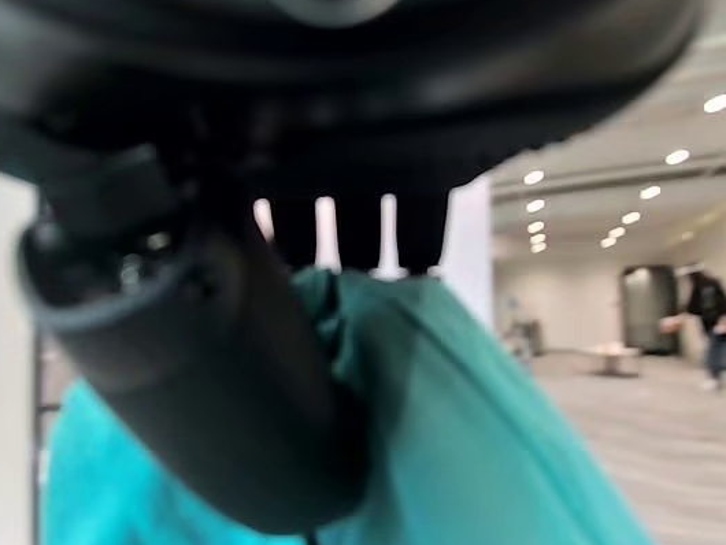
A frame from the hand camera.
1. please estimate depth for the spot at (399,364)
Its depth is about 7.9 cm.
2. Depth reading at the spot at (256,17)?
About 4.9 cm.
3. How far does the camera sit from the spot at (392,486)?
I'd say 7.3 cm.
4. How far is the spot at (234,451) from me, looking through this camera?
I'd say 6.6 cm.
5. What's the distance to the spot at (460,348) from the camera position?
I'd estimate 8.2 cm.
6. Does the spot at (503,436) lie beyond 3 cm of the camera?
Yep.
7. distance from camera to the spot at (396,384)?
Maybe 7.8 cm.
